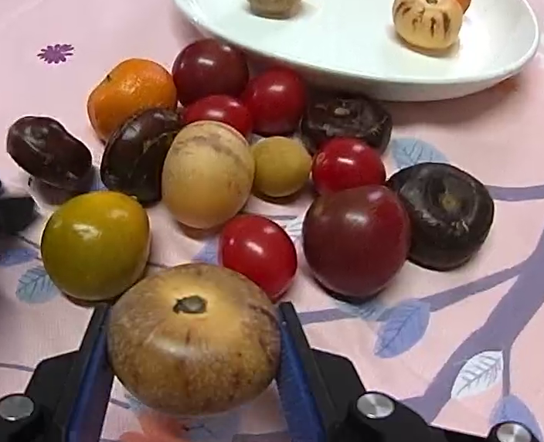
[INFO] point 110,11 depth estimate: 12.5 in.
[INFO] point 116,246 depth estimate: 6.0 in.
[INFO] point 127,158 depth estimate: 7.1 in.
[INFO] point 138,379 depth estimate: 3.8 in.
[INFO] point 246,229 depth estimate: 6.6 in.
